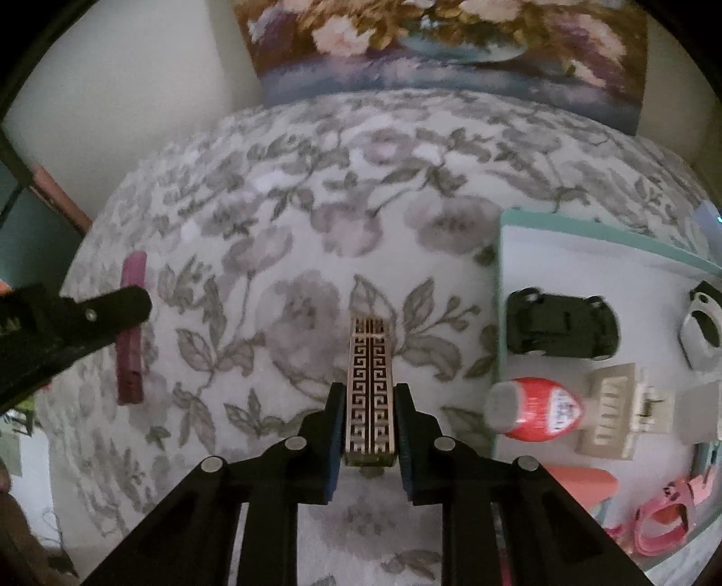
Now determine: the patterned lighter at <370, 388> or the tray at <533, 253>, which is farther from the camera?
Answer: The tray, I'd say.
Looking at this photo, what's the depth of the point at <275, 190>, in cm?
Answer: 23.6 cm.
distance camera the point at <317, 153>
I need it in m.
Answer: The depth is 0.247 m.
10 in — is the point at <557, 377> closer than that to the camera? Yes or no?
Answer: yes
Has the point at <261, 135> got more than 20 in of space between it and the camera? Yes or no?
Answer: no
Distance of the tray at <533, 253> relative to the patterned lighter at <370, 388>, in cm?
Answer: roughly 14.0 cm
